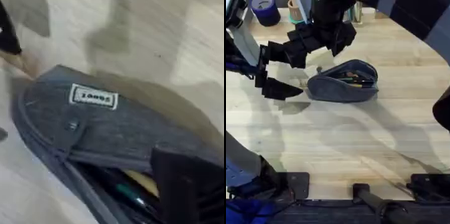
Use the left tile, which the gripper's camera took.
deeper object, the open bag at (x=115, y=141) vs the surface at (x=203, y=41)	surface at (x=203, y=41)
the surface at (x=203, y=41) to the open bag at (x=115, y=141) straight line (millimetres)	124
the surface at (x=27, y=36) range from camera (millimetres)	314
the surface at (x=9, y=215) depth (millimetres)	364
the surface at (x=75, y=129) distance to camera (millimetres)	256
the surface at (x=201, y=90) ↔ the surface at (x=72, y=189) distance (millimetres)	139
